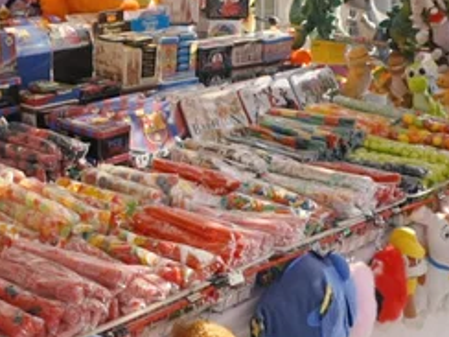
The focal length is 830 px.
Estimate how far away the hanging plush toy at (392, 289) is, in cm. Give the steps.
Edges: (388, 244), (394, 321)
Real span ≈ 25.0 cm
Span in the image = √((394 − 388)² + (321 − 244)²) = 77 px
Depth = focal length × real span / span in the image = 830 × 25.0 / 77 = 269.5 cm
